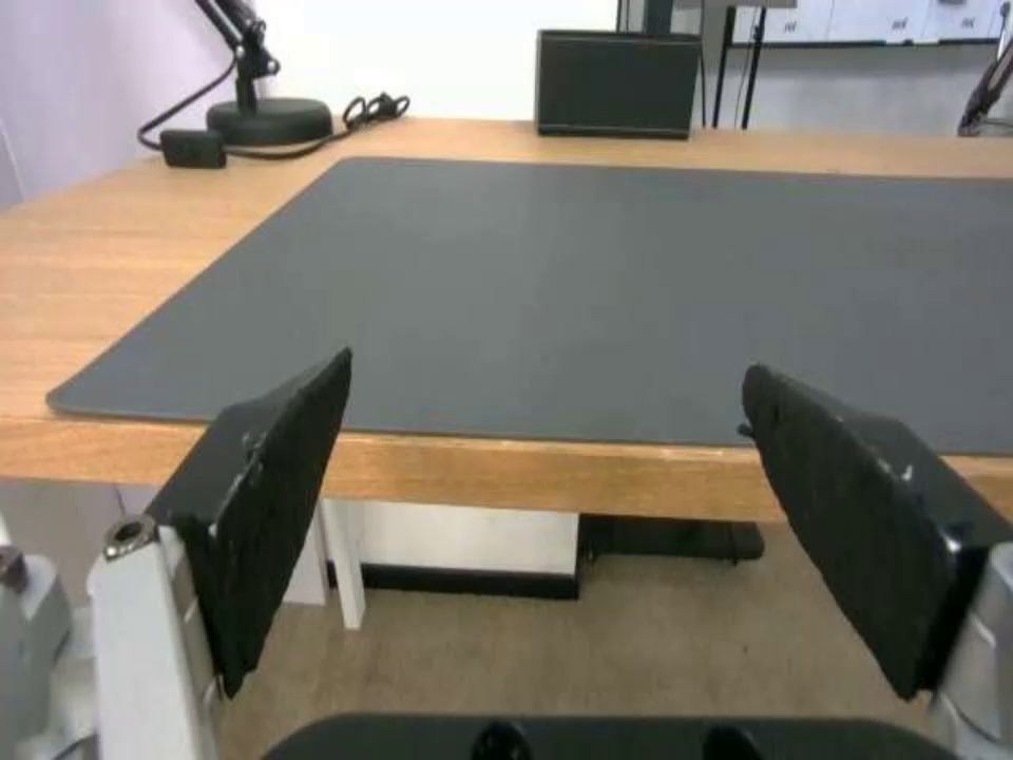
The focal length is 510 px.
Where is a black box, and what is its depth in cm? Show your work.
Location: (607, 82)
Opposite edges: (536, 82), (694, 87)
Apparent span = √((694 − 536)² + (87 − 82)²) = 158 px
True span ≈ 20.3 cm
Distance = focal length × true span / apparent span = 510 × 20.3 / 158 = 65.5 cm
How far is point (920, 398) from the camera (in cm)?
22.4
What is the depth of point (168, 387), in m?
0.219
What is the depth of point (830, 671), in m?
1.024
